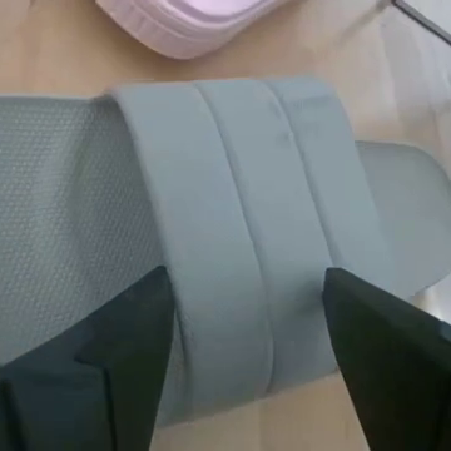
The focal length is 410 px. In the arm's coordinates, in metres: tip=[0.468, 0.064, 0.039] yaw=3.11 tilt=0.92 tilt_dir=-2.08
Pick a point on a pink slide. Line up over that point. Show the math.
Pink slide: at (184, 29)
Spot straight below the gripper: (253, 292)
Gap right in the picture ≈ -0.018 m
Gap up in the picture ≈ 0.100 m
Picture right, in the arm's axes = (cos(yaw), sin(yaw)) = (cos(3.11), sin(3.11)) = (-1.000, 0.032)
Picture up, in the arm's axes = (-sin(yaw), cos(yaw)) = (-0.032, -1.000)
Move = gap right · picture right + gap up · picture up = -0.018 · (-1.000, 0.032) + 0.100 · (-0.032, -1.000) = (0.015, -0.101) m
New position = tip + move = (0.468, 0.064) + (0.015, -0.101) = (0.483, -0.037) m
Distance to move = √(0.015² + (-0.101)²) = 0.102 m
Lined up to begin with (within 0.02 m)? 0.102 ≥ 0.02, so no
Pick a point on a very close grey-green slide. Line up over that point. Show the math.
Very close grey-green slide: at (34, 196)
Spot straight below the gripper: (253, 292)
Gap right in the picture ≈ -0.057 m
Gap up in the picture ≈ 0.022 m
Picture right, in the arm's axes = (cos(yaw), sin(yaw)) = (cos(3.11), sin(3.11)) = (-1.000, 0.032)
Picture up, in the arm's axes = (-sin(yaw), cos(yaw)) = (-0.032, -1.000)
Move = gap right · picture right + gap up · picture up = -0.057 · (-1.000, 0.032) + 0.022 · (-0.032, -1.000) = (0.056, -0.024) m
New position = tip + move = (0.468, 0.064) + (0.056, -0.024) = (0.524, 0.040) m
Distance to move = √(0.056² + (-0.024)²) = 0.061 m
Lined up to begin with (within 0.02 m)? 0.061 ≥ 0.02, so no
